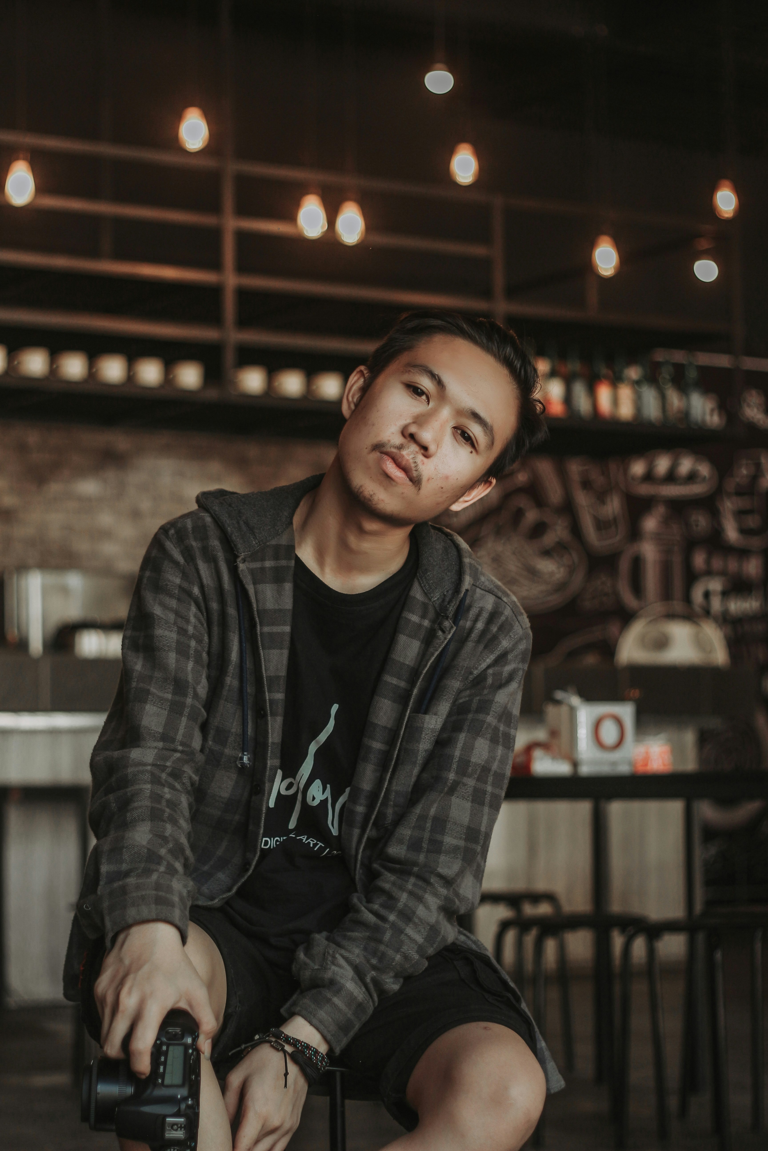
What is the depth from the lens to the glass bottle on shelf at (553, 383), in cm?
559.4
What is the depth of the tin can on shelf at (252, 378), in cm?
519.9
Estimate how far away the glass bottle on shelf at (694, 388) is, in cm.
572.7
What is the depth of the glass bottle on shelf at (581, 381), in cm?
561.3
